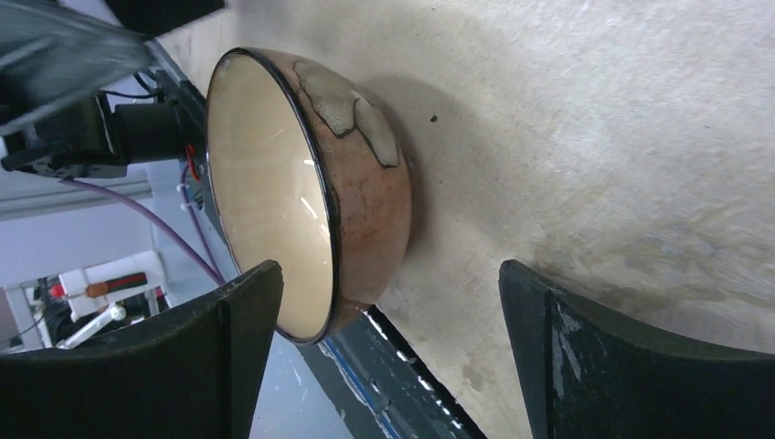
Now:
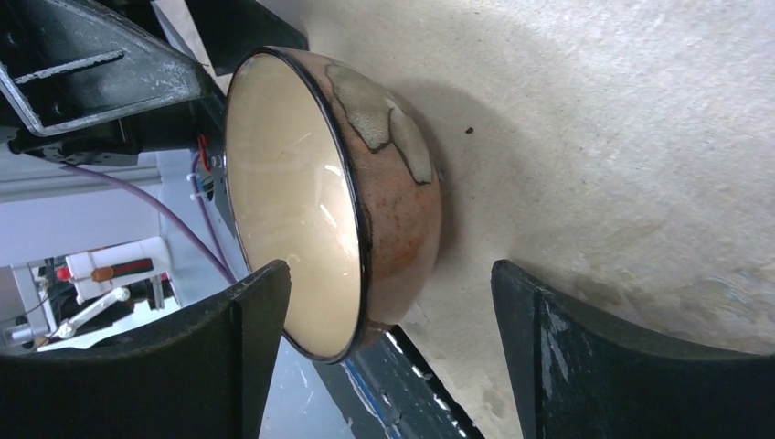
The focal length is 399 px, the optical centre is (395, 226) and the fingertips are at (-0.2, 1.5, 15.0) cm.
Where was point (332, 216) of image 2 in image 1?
[312, 208]
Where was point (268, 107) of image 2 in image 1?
[246, 106]
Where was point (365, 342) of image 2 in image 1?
[342, 318]
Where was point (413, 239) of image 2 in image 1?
[381, 217]
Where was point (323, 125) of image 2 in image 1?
[292, 114]
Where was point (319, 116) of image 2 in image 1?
[287, 106]
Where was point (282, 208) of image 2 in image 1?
[264, 203]
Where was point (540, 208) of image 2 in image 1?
[500, 186]
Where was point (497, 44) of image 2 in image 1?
[452, 36]
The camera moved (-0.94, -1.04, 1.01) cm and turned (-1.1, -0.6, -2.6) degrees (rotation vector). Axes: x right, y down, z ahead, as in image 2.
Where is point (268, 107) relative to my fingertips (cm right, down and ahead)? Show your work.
Match in image 1: (246, 106)
Lens distortion: small, but the point shifts too little to triangulate reliably
Depth ≈ 18.4 cm
Right of the camera = (x - centre x) * depth / focal length = (268 - 395) * 18.4 / 399 = -5.9 cm
Down from the camera = (y - centre y) * depth / focal length = (107 - 226) * 18.4 / 399 = -5.5 cm
From the fingertips = (right, down, depth) - fingertips = (-5.9, -5.5, 18.4) - (-0.2, 1.5, 15.0) = (-5.7, -7.0, 3.4) cm
Would the fingertips close on that exact spot? no
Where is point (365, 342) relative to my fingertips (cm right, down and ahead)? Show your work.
Match in image 1: (342, 318)
Lens distortion: small
Without the rotation = (342, 318) rotated by (1.1, 0.6, 2.6) degrees = (343, 307)
Disparity in y = 307 - 342 = -35 px
Pixels from centre = 307 - 226 = 81 px
Depth = (focal length * move down - pixels from centre * move ahead) / disparity = (399 * (-1.04) - 81 * 1.01) / (-35) = (-414.96 - 81.81) / (-35) = -496.77 / (-35) = 14.2 cm
Right of the camera = (x - centre x) * depth / focal length = (365 - 395) * 14.2 / 399 = -1.1 cm
Down from the camera = (y - centre y) * depth / focal length = (342 - 226) * 14.2 / 399 = 4.1 cm
From the fingertips = (right, down, depth) - fingertips = (-1.1, 4.1, 14.2) - (-0.2, 1.5, 15.0) = (-0.9, 2.6, -0.8) cm
Would the fingertips close on that exact spot? maybe
